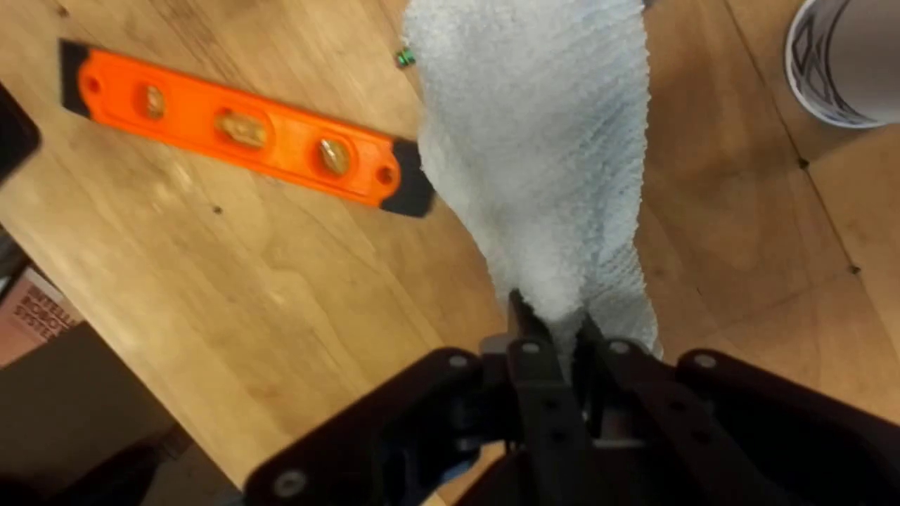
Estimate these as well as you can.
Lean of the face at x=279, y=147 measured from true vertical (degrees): 86
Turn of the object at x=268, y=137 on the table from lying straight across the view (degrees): 15
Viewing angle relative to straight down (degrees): 22
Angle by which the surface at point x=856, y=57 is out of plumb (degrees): 6
